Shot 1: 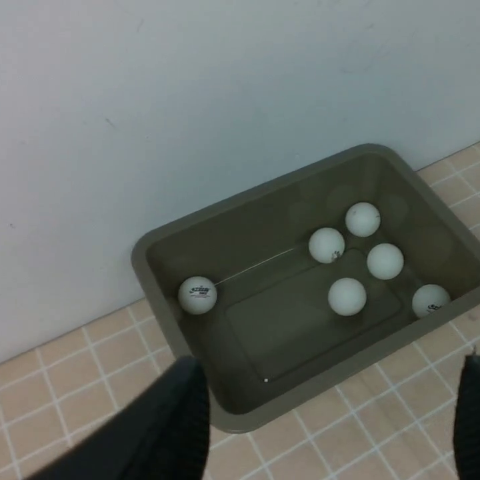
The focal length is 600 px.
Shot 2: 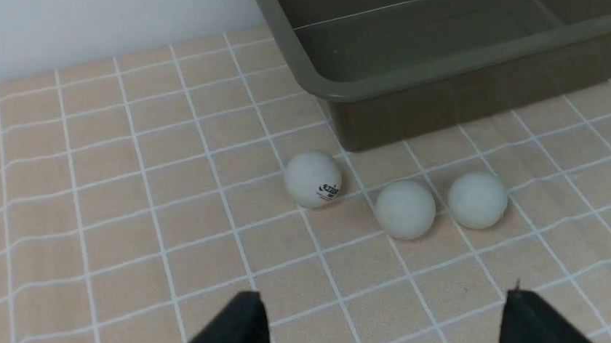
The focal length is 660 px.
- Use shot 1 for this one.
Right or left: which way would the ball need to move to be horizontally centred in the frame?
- left
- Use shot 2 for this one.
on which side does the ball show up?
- right
